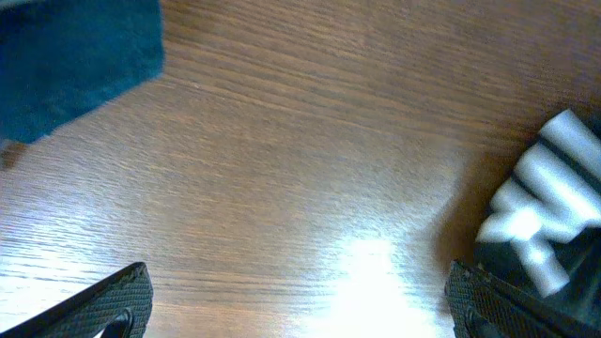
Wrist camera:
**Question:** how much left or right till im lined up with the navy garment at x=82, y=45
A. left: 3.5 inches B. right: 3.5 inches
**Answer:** A

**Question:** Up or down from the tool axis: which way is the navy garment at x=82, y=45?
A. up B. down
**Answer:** A

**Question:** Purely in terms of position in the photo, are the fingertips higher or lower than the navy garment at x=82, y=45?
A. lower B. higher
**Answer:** A

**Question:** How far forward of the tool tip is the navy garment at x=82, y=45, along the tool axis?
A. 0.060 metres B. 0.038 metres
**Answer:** A

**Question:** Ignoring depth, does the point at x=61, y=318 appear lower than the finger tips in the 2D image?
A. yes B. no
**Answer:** A

